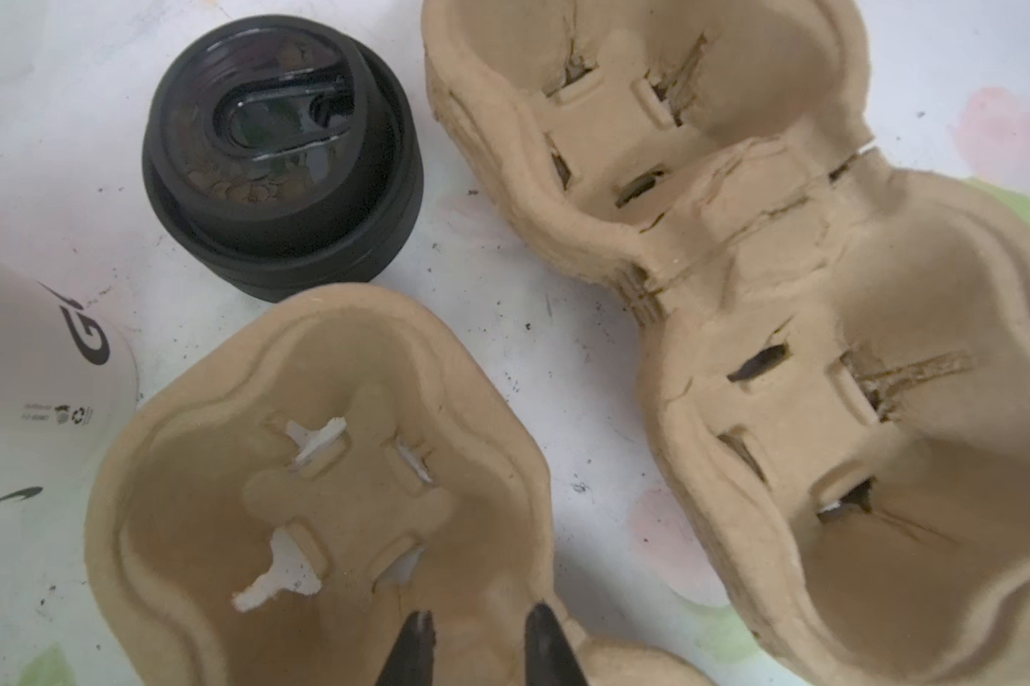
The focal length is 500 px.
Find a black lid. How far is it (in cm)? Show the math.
Pixel: (283, 155)
Edges: (146, 183), (413, 127)
Size in the image = √((413 − 146)² + (183 − 127)²) = 273 px
Actual size ≈ 8.7 cm
Depth = focal length × actual size ÷ size in the image = 500 × 8.7 ÷ 273 = 15.9 cm
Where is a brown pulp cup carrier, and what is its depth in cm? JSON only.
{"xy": [907, 420], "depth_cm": 15.1}
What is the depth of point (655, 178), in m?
0.17
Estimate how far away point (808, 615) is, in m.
0.11
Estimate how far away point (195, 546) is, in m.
0.14
